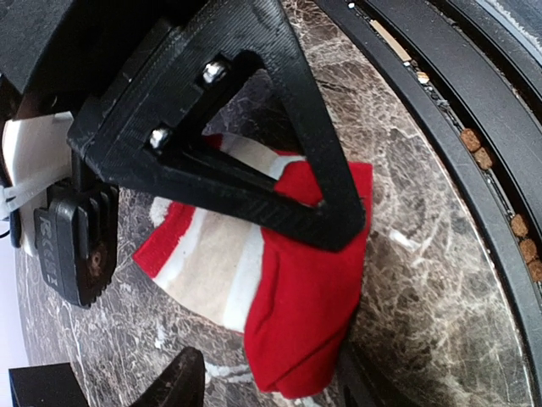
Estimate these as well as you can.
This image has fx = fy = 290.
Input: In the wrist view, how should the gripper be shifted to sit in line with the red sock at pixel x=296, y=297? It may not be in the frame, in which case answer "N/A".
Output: right: 0.3 in, up: 0.9 in
